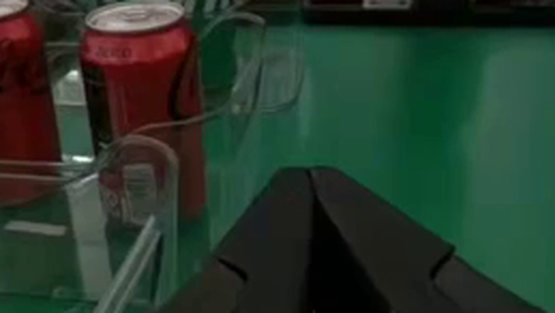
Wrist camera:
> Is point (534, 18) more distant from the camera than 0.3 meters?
yes
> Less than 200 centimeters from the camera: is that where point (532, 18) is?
yes
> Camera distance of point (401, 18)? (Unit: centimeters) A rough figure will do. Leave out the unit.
75
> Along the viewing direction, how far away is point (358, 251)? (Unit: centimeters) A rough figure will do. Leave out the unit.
8
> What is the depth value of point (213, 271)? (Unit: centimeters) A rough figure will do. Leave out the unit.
7
